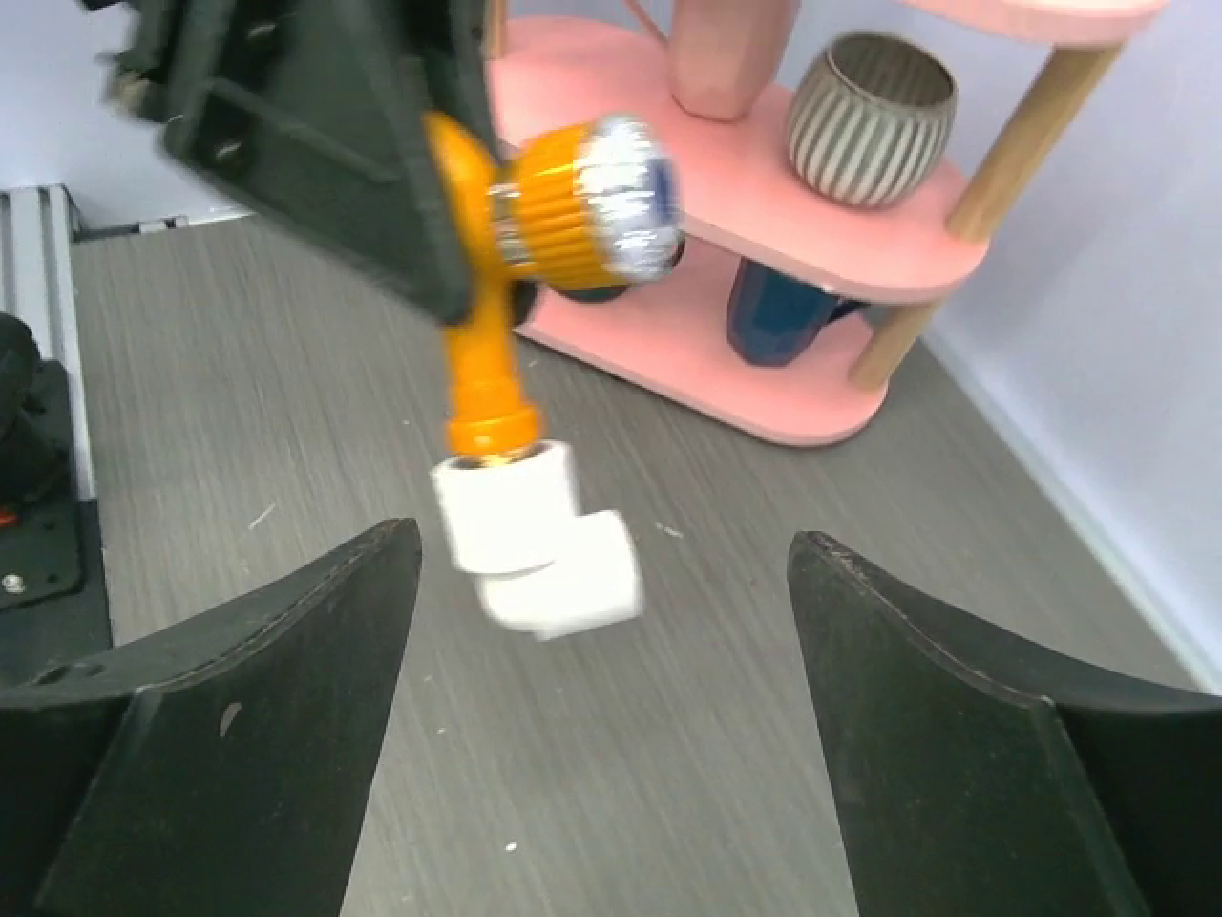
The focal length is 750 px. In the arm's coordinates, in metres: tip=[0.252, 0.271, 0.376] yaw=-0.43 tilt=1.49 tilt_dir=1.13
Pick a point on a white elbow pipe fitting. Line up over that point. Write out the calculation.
White elbow pipe fitting: pixel (554, 568)
Going straight down, the gripper lands at: (520, 834)
Offset right in the picture ≈ -0.006 m, after correcting for the viewing angle (in raw pixels, the point is right of the landing spot)
Offset up in the picture ≈ 0.020 m
Picture right, in the arm's axes = (cos(yaw), sin(yaw)) = (cos(-0.43), sin(-0.43)) = (0.909, -0.417)
Picture up, in the arm's axes = (-sin(yaw), cos(yaw)) = (0.417, 0.909)
Move = offset right · picture right + offset up · picture up = -0.006 · (0.909, -0.417) + 0.020 · (0.417, 0.909) = (0.003, 0.021) m
Goal = tip + move = (0.252, 0.271) + (0.003, 0.021) = (0.255, 0.292) m
Length of the move = √(0.003² + 0.021²) = 0.021 m
Lined up before moving (within 0.02 m)? 0.021 ≥ 0.02, so no
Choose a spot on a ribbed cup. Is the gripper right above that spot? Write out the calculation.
Ribbed cup: pixel (871, 109)
Going straight down, the gripper lands at: (520, 834)
Offset right in the picture ≈ 0.164 m
Offset up in the picture ≈ 0.344 m
Picture right, in the arm's axes = (cos(yaw), sin(yaw)) = (cos(-0.43), sin(-0.43)) = (0.909, -0.417)
Picture up, in the arm's axes = (-sin(yaw), cos(yaw)) = (0.417, 0.909)
Move = offset right · picture right + offset up · picture up = 0.164 · (0.909, -0.417) + 0.344 · (0.417, 0.909) = (0.293, 0.244) m
Goal = tip + move = (0.252, 0.271) + (0.293, 0.244) = (0.545, 0.515) m
Length of the move = √(0.293² + 0.244²) = 0.381 m
Lined up (within 0.02 m)? 0.381 ≥ 0.02, so no
